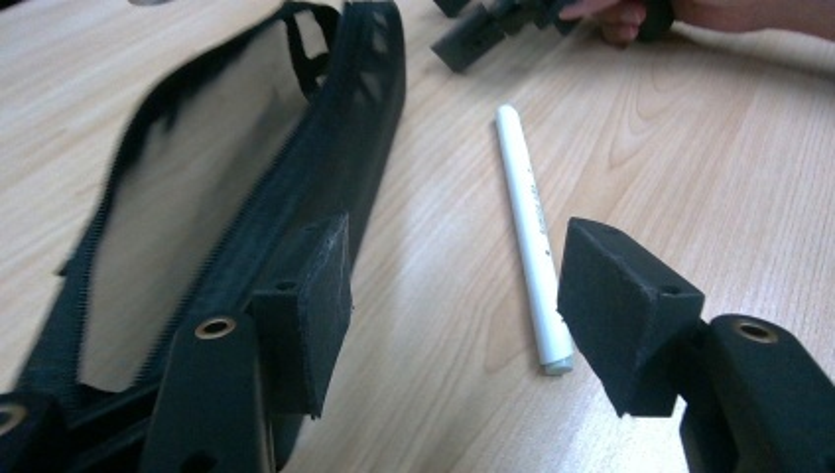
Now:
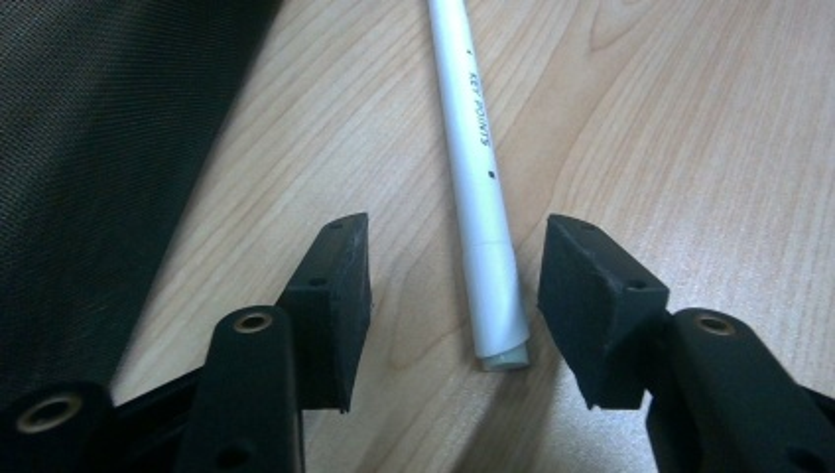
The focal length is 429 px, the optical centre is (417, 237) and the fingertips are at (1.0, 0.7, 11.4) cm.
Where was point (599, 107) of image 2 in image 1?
[616, 207]
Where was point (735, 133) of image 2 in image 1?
[709, 227]
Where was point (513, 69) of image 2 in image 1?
[557, 179]
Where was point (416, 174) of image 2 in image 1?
[495, 249]
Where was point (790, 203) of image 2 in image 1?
[746, 277]
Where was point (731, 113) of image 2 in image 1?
[707, 214]
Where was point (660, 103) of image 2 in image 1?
[658, 205]
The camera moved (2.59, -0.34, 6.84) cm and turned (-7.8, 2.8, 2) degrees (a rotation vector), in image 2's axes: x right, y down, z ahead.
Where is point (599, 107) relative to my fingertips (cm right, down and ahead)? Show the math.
In image 1: (616, 207)
Lens distortion: small
Without the rotation = (616, 207) rotated by (7.8, -2.8, -2) degrees = (593, 142)
Parallax in y = 142 - 107 = 35 px
Pixels from centre = 142 - 237 = -95 px
Depth = (focal length × move down - pixels from centre × move ahead) / parallax = (429 × (-0.34) - (-95) × 6.84) / 35 = (-145.86 - (-649.8)) / 35 = 503.94 / 35 = 14.4 cm
Right of the camera = (x - centre x) × depth / focal length = (599 - 417) × 14.4 / 429 = 6.1 cm
Down from the camera = (y - centre y) × depth / focal length = (107 - 237) × 14.4 / 429 = -4.4 cm
From the fingertips = (right, down, depth) - fingertips = (6.1, -4.4, 14.4) - (1.0, 0.7, 11.4) = (5.1, -5.1, 3.0) cm
Between the fingers? no
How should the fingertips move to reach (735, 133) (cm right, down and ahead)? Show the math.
In image 1: (709, 227)
Lens distortion: small
Without the rotation = (709, 227) rotated by (7.8, -2.8, -2) degrees = (682, 160)
Parallax in x = 682 - 735 = -53 px
Pixels from centre = 682 - 417 = 265 px
Depth = (focal length × move right - pixels from centre × move ahead) / parallax = (429 × 2.59 - 265 × 6.84) / (-53) = (1111.11 - 1812.6) / (-53) = -701.49 / (-53) = 13.2 cm
Right of the camera = (x - centre x) × depth / focal length = (735 - 417) × 13.2 / 429 = 9.8 cm
Down from the camera = (y - centre y) × depth / focal length = (133 - 237) × 13.2 / 429 = -3.2 cm
From the fingertips = (right, down, depth) - fingertips = (9.8, -3.2, 13.2) - (1.0, 0.7, 11.4) = (8.8, -3.9, 1.8) cm
Between the fingers? no
